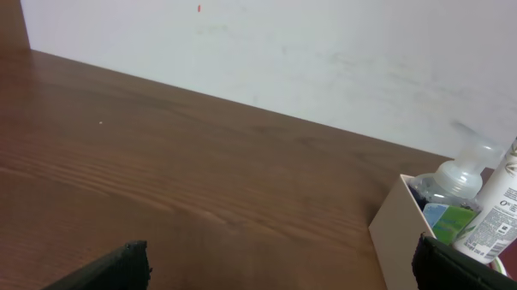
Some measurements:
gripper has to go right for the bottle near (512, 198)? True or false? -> True
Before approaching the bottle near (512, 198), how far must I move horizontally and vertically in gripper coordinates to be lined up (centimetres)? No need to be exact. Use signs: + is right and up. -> 25, -9
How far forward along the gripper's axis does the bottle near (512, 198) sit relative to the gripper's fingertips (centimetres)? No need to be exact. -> 17
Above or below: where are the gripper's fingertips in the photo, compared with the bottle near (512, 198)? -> Below
